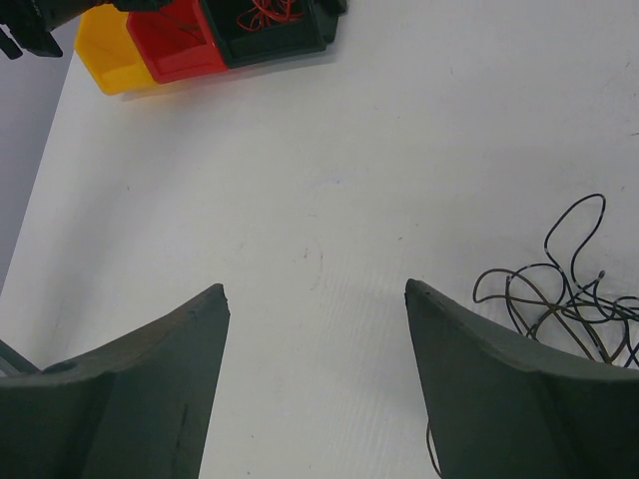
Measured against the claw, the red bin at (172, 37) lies left.
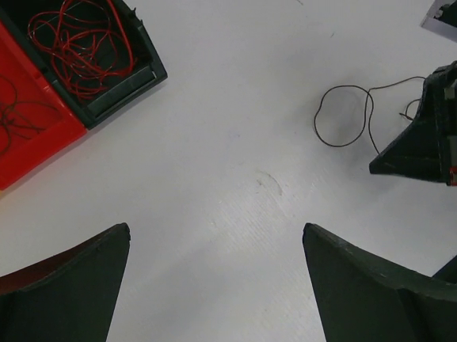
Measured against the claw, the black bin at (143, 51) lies left.
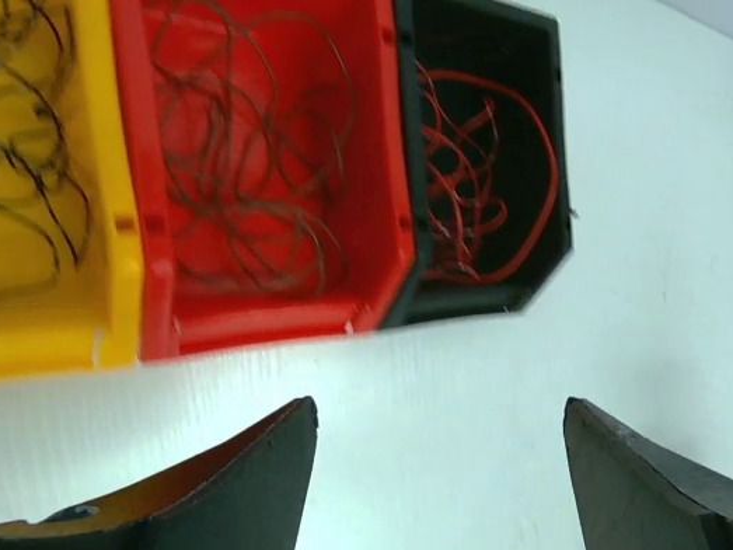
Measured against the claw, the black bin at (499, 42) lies right.
